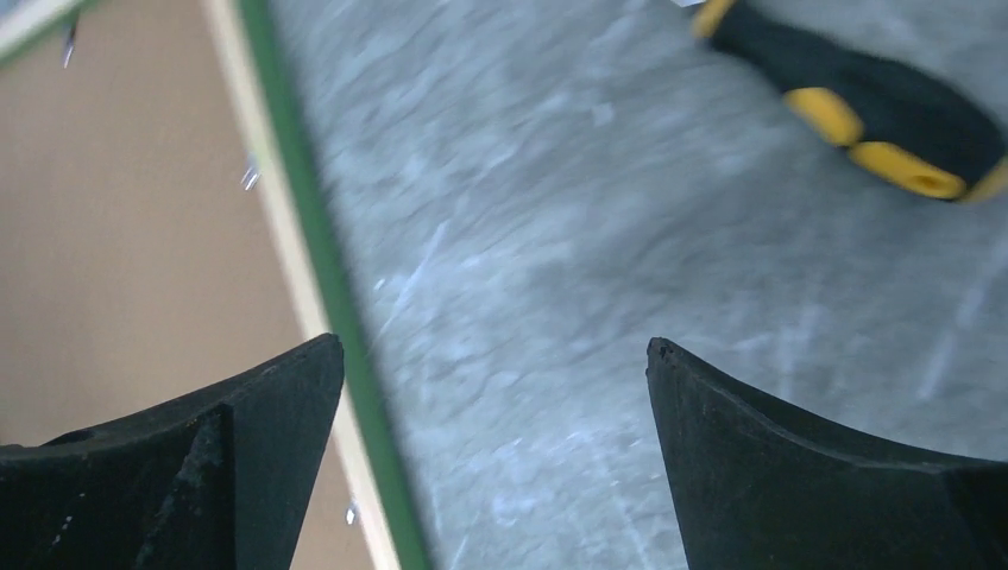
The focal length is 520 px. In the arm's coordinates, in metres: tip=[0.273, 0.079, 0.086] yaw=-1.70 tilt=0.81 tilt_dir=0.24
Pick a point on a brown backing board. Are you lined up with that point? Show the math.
Brown backing board: pixel (145, 302)
Where the gripper would land, going straight down: (565, 303)
Error right in the picture ≈ -0.243 m
Error up in the picture ≈ -0.010 m
Picture right, in the arm's axes = (cos(yaw), sin(yaw)) = (cos(-1.70), sin(-1.70)) = (-0.129, -0.992)
Picture up, in the arm's axes = (-sin(yaw), cos(yaw)) = (0.992, -0.129)
Move = error right · picture right + error up · picture up = -0.243 · (-0.129, -0.992) + (-0.010) · (0.992, -0.129) = (0.021, 0.242) m
Target = tip + move = (0.273, 0.079) + (0.021, 0.242) = (0.294, 0.321) m
Distance to move = √(0.021² + 0.242²) = 0.243 m
Lined up (within 0.02 m)? 0.243 ≥ 0.02, so no
